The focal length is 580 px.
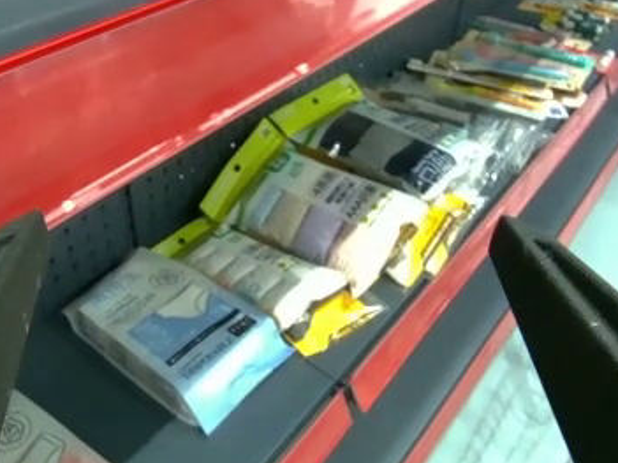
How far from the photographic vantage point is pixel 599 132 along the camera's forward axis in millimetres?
1696

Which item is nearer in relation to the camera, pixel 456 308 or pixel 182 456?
pixel 182 456

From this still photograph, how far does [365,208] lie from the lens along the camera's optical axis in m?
0.66

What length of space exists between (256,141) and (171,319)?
294mm

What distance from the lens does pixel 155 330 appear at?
53.9 cm

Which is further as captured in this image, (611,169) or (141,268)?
(611,169)

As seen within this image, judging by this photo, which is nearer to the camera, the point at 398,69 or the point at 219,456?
the point at 219,456

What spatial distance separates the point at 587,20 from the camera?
130.9 centimetres

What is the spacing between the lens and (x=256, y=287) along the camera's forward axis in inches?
23.56

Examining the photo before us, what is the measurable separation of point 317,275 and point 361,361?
0.10 metres

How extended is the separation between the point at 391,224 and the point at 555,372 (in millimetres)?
547

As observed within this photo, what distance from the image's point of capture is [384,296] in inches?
26.02

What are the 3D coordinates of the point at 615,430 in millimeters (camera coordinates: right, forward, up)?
(46, 93, -30)

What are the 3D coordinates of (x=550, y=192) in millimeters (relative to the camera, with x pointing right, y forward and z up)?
(560, 1466, 88)

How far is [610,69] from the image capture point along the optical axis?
1172 millimetres

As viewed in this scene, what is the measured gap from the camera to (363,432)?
0.95m

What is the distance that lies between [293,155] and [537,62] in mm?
603
